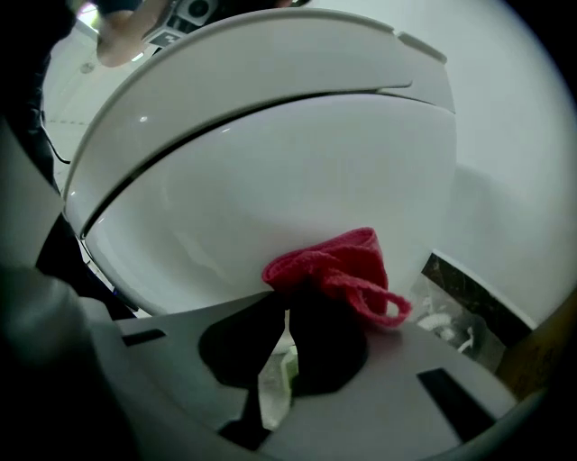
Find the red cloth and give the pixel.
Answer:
[335, 267]

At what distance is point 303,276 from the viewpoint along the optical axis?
0.101 metres

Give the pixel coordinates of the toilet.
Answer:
(270, 171)
